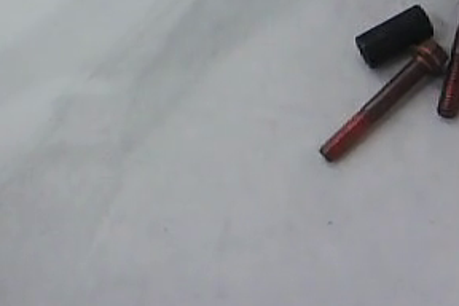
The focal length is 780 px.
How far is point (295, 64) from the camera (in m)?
0.400
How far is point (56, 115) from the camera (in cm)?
43.6
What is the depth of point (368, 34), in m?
0.376
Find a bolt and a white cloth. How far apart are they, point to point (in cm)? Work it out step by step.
Bolt: pixel (429, 61), depth ≈ 36.2 cm
White cloth: pixel (29, 53), depth ≈ 46.2 cm
Difference across the image ≈ 20.9 cm
Depth difference = 46.2 - 36.2 = 10.0 cm
Straight-line distance = √(difference across the image² + depth difference²) = √(20.9² + 10.0²) = 23.2 cm
